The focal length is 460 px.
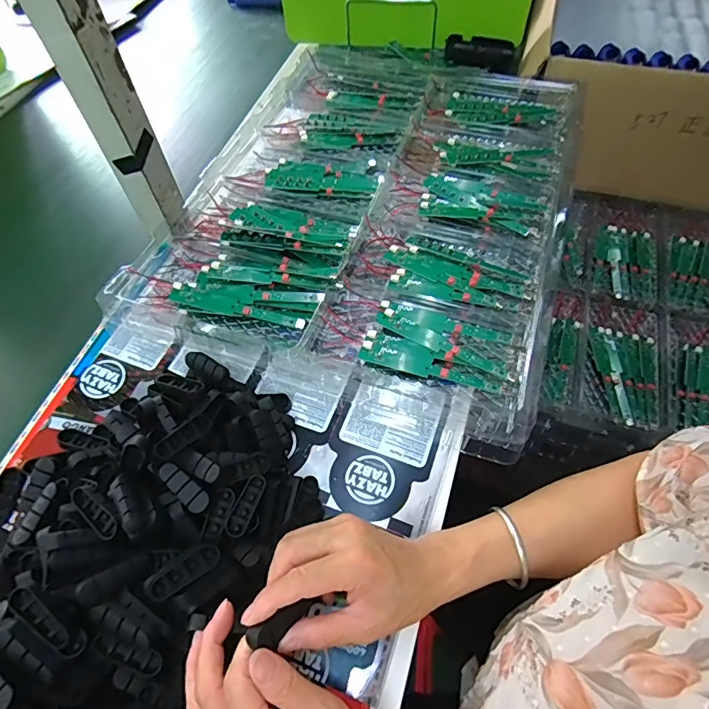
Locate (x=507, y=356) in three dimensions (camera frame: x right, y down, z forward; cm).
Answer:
(14.8, 0.2, 44.1)

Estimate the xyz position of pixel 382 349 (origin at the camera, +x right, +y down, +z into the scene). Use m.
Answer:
(0.027, -0.005, 0.439)

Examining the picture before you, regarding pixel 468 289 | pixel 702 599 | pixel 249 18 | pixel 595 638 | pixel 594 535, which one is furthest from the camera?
pixel 249 18

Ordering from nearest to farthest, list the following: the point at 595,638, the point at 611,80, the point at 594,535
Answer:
the point at 595,638 < the point at 594,535 < the point at 611,80

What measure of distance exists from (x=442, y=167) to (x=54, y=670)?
24.06 inches

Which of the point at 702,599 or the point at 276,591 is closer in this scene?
the point at 702,599

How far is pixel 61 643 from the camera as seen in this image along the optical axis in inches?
11.67

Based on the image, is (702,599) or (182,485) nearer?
(702,599)

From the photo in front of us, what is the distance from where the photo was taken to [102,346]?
1.586ft

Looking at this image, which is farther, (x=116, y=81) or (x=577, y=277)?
(x=577, y=277)

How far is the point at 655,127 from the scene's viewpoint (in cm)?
68.7

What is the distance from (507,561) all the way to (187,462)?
0.256 metres

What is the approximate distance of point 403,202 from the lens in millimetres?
569

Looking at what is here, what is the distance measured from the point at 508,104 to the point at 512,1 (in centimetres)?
22.0

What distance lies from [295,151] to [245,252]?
22.1 centimetres

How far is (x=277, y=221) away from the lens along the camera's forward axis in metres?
0.539

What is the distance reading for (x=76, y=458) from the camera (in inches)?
15.15

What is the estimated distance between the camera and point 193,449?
36.5 centimetres

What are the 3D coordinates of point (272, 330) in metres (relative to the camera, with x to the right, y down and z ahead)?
(-0.083, -0.025, 0.463)

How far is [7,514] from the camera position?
0.392m

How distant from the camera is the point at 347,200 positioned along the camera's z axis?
0.570 meters

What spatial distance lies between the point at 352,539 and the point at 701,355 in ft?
1.837

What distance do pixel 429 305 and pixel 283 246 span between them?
0.175 m
